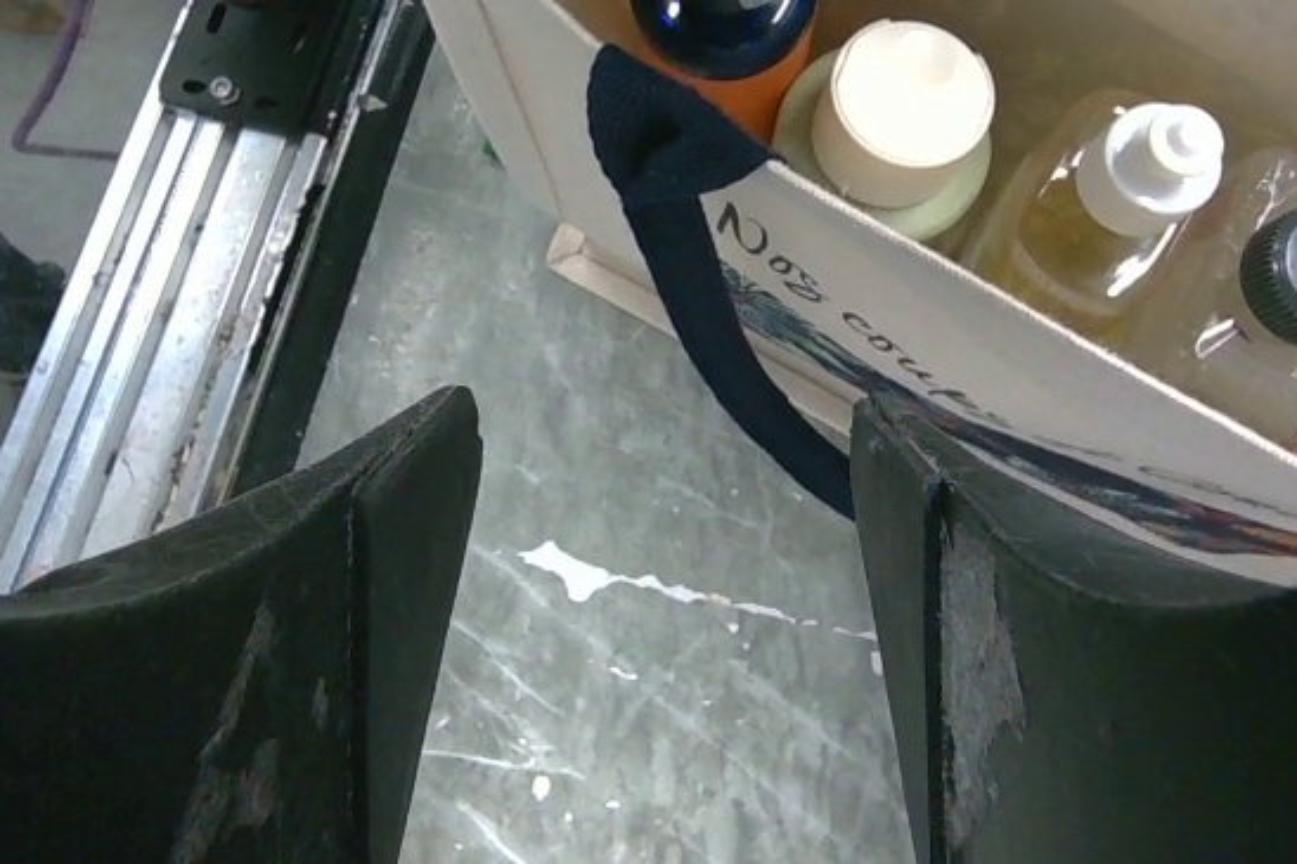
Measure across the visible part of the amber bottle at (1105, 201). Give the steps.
Real size ≈ 4.7 cm
Endpoints: (1033, 153), (1173, 247)
Size in pixels = √((1173 - 1033)² + (247 - 153)²) = 169 px
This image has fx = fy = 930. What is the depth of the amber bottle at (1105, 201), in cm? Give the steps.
Distance from the camera = focal length × real size / size in pixels = 930 × 4.7 / 169 = 25.9 cm
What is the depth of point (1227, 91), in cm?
28.7
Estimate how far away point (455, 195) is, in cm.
42.0
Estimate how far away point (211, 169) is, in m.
0.422
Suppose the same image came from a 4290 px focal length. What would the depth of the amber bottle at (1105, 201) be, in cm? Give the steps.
Distance from the camera = focal length × real size / size in pixels = 4290 × 4.7 / 169 = 119.3 cm
